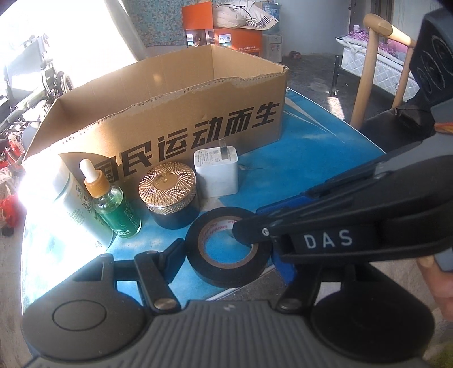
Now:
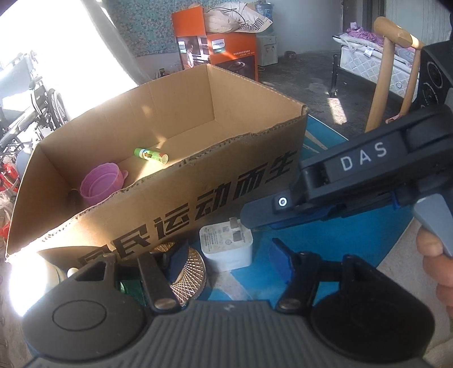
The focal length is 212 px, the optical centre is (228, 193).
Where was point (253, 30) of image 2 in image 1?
[259, 27]
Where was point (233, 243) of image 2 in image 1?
[220, 160]
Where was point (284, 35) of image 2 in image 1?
[290, 35]
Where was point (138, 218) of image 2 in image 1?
[145, 134]
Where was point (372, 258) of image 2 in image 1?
hidden
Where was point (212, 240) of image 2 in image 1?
[203, 158]
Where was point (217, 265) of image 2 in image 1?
[206, 186]
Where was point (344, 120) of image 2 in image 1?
[342, 118]
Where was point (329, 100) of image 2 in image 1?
[329, 98]
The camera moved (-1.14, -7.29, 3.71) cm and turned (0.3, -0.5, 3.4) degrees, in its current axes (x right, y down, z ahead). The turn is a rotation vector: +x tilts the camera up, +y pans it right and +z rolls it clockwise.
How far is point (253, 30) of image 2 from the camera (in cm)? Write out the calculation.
Same point in image 1: (259, 27)
Lens distortion: too large to triangulate
Depth ≈ 115.3 cm
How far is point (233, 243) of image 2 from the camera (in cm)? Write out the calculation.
Same point in image 1: (220, 160)
Lens distortion: small
With the camera's turn undone = (220, 160) rotated by (-0.3, 0.5, -3.4) degrees = (220, 162)
Shift in y = 162 - 243 = -81 px
Pixels from centre = 162 - 193 = -31 px
Depth = (focal length * move down - pixels from centre * move ahead) / shift = (212 * (-7.29) - (-31) * 3.71) / (-81) = (-1545.48 - (-115.01)) / (-81) = -1430.47 / (-81) = 17.7 cm
